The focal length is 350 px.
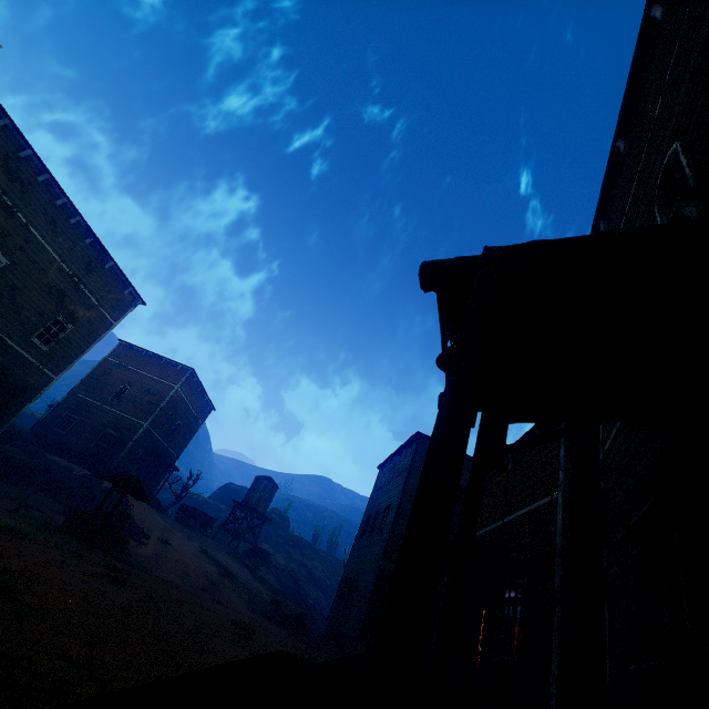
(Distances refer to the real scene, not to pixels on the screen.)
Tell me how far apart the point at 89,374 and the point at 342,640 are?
98.8ft

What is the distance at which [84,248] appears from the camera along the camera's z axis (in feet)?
58.7

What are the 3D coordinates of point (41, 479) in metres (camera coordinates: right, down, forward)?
(-18.14, 7.22, 20.55)

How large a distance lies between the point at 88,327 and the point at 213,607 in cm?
1580

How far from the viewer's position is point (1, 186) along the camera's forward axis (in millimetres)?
14414

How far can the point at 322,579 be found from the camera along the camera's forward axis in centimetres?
3975

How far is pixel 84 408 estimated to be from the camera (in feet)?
98.8

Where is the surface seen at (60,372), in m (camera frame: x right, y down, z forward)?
(-15.08, 0.94, 18.17)

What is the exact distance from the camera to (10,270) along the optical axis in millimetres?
15312

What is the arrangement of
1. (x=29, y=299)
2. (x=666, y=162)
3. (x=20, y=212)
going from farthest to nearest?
(x=29, y=299) > (x=20, y=212) > (x=666, y=162)

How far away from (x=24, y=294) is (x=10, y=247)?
2.04 m

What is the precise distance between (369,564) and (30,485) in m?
19.2

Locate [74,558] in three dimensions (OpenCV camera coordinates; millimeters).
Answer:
(-6069, 4435, 7691)

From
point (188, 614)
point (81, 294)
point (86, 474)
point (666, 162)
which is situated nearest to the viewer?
point (666, 162)

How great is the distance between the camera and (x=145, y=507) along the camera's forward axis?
73.3 ft

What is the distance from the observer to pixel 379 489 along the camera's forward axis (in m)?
24.7

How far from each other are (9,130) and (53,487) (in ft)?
58.8

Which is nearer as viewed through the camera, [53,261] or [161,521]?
[53,261]

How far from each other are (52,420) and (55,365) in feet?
52.1

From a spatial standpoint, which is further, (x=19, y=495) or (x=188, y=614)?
(x=19, y=495)

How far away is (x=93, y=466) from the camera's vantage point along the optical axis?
2752 cm

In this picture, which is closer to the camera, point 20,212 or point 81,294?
point 20,212

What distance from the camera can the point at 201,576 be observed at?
1755 cm
